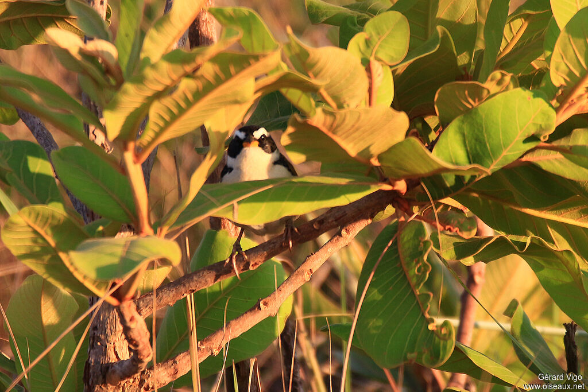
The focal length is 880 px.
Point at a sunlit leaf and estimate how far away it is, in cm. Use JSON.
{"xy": [400, 301], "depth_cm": 73.2}
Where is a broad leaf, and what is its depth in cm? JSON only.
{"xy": [272, 199], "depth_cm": 68.1}
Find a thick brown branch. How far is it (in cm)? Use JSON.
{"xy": [263, 252], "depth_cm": 77.0}
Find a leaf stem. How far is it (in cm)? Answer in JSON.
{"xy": [138, 189], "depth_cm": 61.1}
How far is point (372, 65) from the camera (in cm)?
65.2
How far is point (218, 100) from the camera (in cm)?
57.8
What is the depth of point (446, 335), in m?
0.665
